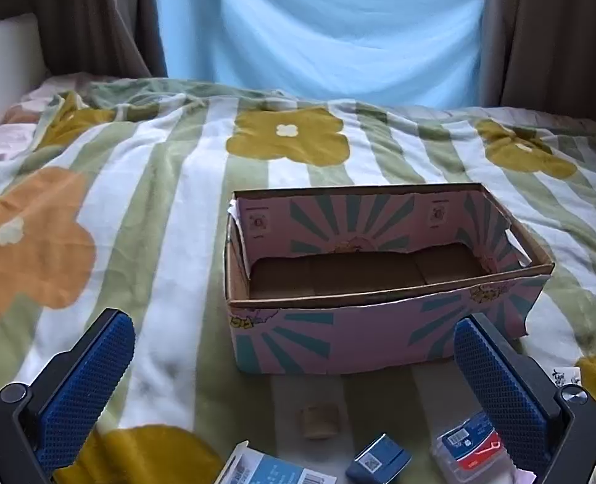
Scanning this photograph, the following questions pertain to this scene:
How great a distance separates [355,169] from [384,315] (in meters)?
0.406

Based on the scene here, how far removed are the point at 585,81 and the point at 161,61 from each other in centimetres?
140.7

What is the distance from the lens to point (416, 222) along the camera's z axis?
0.460m

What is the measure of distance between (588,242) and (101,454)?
700mm

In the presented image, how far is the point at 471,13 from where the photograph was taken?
0.978m

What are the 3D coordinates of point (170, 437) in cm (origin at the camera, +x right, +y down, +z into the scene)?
(-11.1, 17.6, 29.2)

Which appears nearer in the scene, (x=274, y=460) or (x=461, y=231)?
(x=274, y=460)

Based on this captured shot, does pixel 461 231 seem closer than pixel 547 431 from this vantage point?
No

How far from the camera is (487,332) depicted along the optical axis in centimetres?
9.3

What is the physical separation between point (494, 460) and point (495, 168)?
23.93 inches

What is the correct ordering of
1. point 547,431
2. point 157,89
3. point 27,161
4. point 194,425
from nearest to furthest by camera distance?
1. point 547,431
2. point 194,425
3. point 27,161
4. point 157,89

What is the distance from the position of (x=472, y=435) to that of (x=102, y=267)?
0.442 m

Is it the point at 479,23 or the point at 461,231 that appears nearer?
the point at 461,231

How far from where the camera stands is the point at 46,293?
384 mm

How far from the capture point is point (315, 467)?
28.6 centimetres

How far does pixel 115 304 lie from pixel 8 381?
0.160 m

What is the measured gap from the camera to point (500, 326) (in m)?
0.357

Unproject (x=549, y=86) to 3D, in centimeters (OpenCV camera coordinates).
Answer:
(81.8, -47.9, 95.4)

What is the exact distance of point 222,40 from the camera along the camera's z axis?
1067 millimetres

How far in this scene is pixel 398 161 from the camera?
696 mm

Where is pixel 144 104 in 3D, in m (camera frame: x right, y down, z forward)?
(-0.346, -0.304, 0.765)

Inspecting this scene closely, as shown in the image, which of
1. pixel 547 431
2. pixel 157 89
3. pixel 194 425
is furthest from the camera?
pixel 157 89

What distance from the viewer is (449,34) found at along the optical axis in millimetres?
1033
